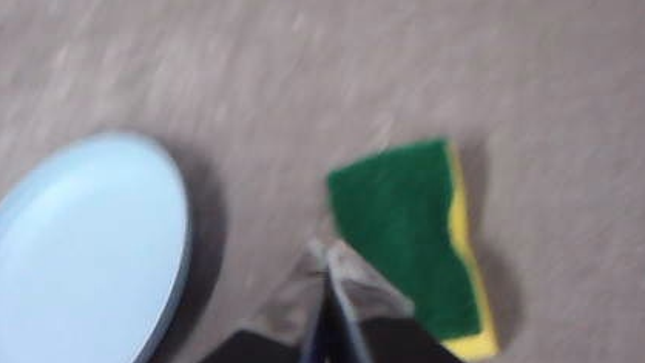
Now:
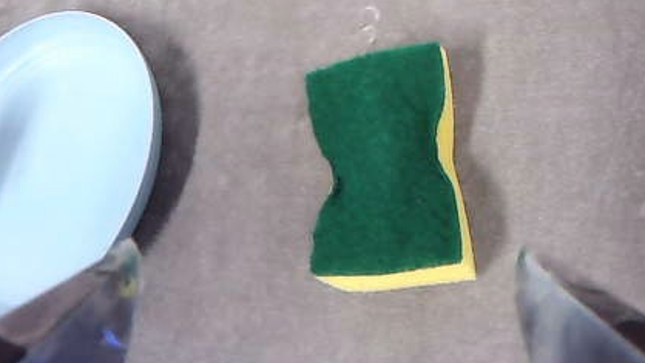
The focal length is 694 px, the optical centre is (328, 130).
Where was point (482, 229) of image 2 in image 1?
[500, 307]
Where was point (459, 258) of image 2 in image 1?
[478, 331]
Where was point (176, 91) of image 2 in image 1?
[205, 204]
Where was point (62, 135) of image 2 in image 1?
[95, 252]
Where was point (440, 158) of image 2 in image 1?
[454, 240]
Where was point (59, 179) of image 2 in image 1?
[91, 294]
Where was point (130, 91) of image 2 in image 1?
[162, 206]
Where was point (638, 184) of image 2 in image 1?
[639, 256]
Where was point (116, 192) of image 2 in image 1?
[147, 301]
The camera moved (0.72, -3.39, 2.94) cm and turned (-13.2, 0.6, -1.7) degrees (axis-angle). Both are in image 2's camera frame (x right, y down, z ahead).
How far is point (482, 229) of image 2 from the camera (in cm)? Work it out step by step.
Same point in image 1: (500, 307)
Lens distortion: small
Without the rotation = (500, 307) rotated by (13.2, -0.6, 1.7) degrees = (484, 148)
Shift in y = 148 - 229 = -81 px
Pixels from centre = 148 - 130 = 18 px
Depth = (focal length * move down - pixels from centre * move ahead) / shift = (694 * (-3.39) - 18 * 2.94) / (-81) = (-2352.66 - 52.92) / (-81) = -2405.58 / (-81) = 29.7 cm
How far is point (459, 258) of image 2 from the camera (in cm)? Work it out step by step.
Same point in image 1: (478, 331)
Lens distortion: small
Without the rotation = (478, 331) rotated by (13.2, -0.6, 1.7) degrees = (461, 170)
Shift in y = 170 - 258 = -88 px
Pixels from centre = 170 - 130 = 40 px
Depth = (focal length * move down - pixels from centre * move ahead) / shift = (694 * (-3.39) - 40 * 2.94) / (-88) = (-2352.66 - 117.6) / (-88) = -2470.26 / (-88) = 28.1 cm
